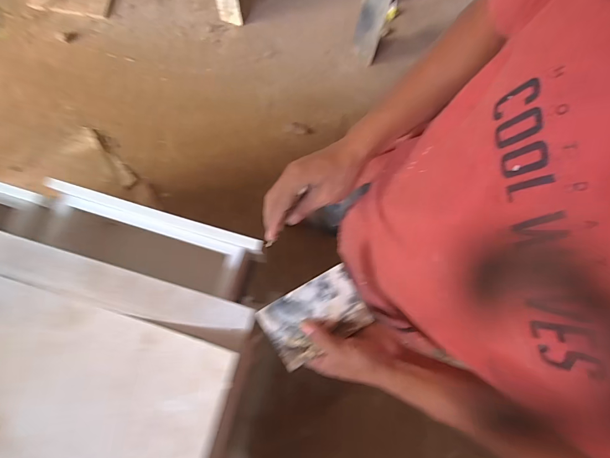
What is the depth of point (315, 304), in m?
0.43
